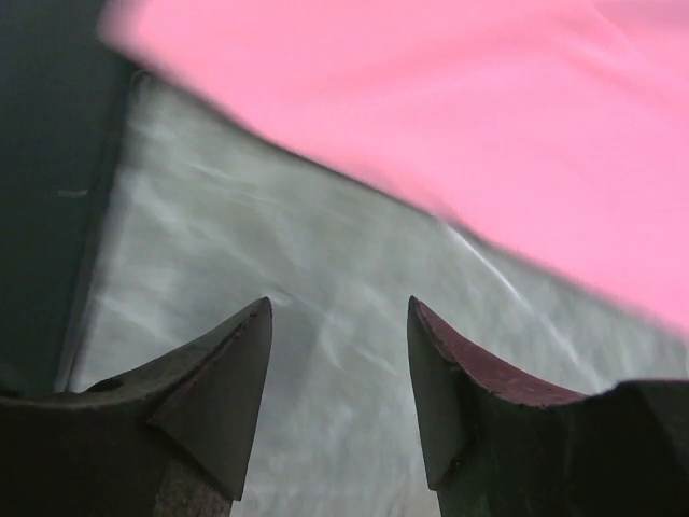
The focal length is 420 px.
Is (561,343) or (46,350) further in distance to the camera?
(561,343)

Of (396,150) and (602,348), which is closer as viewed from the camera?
(396,150)

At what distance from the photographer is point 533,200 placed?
0.218 metres

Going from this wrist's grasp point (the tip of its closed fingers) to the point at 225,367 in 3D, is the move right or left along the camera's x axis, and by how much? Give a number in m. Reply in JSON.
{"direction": "left", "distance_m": 0.023}

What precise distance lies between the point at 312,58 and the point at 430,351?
0.127m

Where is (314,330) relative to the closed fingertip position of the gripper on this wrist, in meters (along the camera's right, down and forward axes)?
(-0.013, 0.018, 0.062)

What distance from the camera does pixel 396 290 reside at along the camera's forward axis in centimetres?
21.6

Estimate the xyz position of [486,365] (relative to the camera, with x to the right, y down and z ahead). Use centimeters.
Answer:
(2.7, 2.3, 8.7)

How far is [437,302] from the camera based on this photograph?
22.4 cm

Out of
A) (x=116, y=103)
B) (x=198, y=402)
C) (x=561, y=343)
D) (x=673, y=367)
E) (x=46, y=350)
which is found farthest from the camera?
(x=673, y=367)

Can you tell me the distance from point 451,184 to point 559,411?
172 millimetres

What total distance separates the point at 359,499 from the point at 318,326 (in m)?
0.125

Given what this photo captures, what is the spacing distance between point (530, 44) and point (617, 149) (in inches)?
2.98

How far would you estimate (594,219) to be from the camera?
0.754 feet

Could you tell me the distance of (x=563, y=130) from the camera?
0.209m

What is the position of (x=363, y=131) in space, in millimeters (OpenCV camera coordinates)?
(5, -54, 184)

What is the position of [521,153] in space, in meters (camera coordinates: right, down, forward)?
(0.083, -0.051, 0.208)

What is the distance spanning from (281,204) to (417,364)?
9.8cm

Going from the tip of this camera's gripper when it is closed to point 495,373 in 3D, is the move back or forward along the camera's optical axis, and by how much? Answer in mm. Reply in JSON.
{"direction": "back", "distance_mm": 66}

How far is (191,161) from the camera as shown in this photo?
172 millimetres

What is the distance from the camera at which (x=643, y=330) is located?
0.892 feet

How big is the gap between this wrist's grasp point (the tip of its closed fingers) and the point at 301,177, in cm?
6.6

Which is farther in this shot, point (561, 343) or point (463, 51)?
point (561, 343)

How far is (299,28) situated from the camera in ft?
0.539

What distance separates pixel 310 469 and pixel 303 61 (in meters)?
0.211

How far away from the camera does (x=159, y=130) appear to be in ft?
0.543

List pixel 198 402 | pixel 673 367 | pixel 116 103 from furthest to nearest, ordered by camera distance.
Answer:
pixel 673 367 > pixel 116 103 > pixel 198 402
